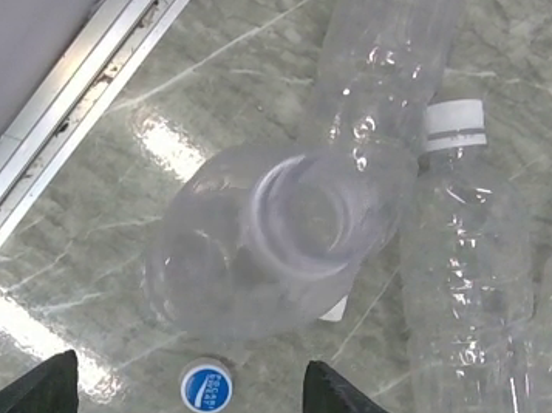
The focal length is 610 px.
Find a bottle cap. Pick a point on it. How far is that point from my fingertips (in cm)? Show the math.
Where the fingertips would meet: pixel (191, 369), depth ≈ 14.9 cm
Bottle cap: pixel (453, 122), depth ≈ 30.2 cm
Ahead = object depth − fingertip depth = 30.2 − 14.9 = 15.3 cm
Right of the fingertips ≈ 12.5 cm
Down from the fingertips ≈ -10.5 cm
Distance = √(ahead² + right² + down²) = √(15.3² + 12.5² + (-10.5)²) = 22.4 cm
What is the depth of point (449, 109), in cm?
30.3
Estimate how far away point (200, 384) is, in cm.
34.0
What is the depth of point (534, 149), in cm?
35.1
